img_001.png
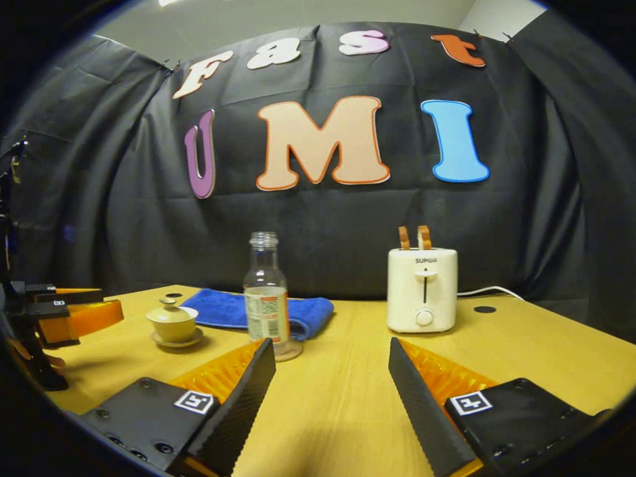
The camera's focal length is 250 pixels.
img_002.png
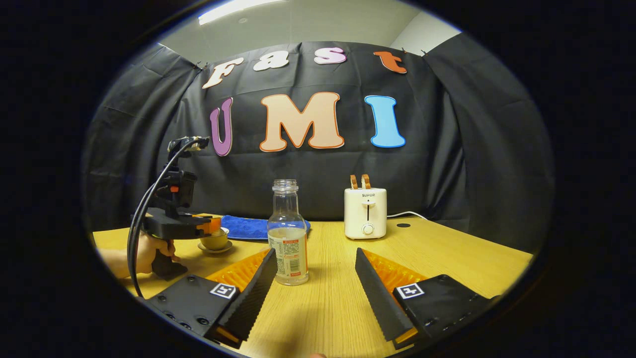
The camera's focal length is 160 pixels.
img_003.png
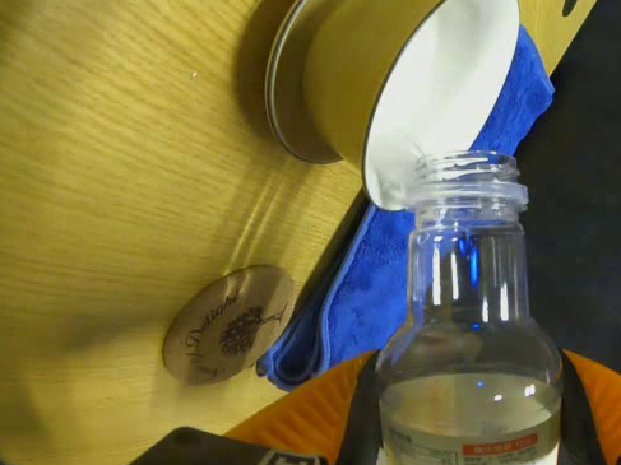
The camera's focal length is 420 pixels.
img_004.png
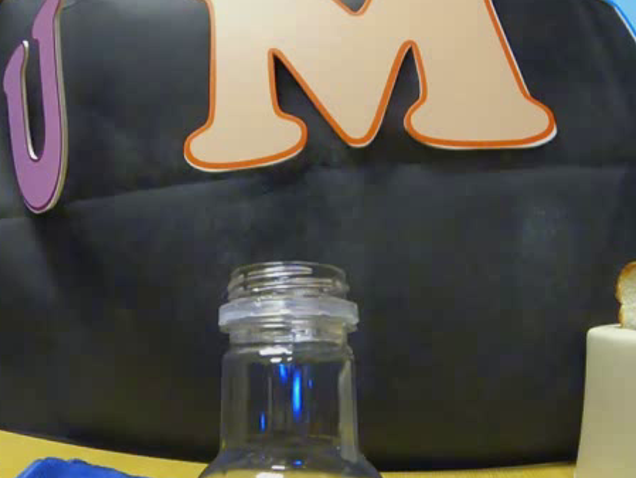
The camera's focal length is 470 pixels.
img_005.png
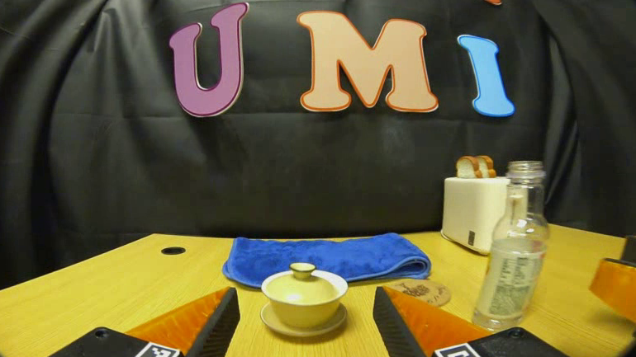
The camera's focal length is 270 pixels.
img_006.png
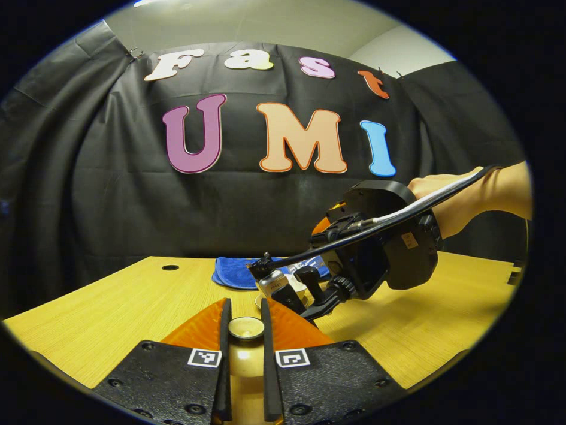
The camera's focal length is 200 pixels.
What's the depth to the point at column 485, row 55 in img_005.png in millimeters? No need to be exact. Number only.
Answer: 619
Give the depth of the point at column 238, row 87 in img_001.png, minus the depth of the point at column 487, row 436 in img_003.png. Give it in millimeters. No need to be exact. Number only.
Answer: 607
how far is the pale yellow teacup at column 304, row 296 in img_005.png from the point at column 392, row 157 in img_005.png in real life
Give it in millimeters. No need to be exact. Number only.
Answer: 489
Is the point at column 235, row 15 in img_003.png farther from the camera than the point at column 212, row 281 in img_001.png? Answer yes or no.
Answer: no
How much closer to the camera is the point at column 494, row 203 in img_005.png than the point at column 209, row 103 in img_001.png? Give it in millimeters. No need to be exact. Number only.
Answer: 323
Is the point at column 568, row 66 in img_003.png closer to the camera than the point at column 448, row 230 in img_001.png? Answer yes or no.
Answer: yes
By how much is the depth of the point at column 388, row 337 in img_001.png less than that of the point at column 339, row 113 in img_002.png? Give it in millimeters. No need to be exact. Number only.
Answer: 260
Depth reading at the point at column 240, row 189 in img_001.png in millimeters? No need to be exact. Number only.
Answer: 693
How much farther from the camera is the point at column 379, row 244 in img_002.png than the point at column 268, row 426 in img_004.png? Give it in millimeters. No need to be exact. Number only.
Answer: 277
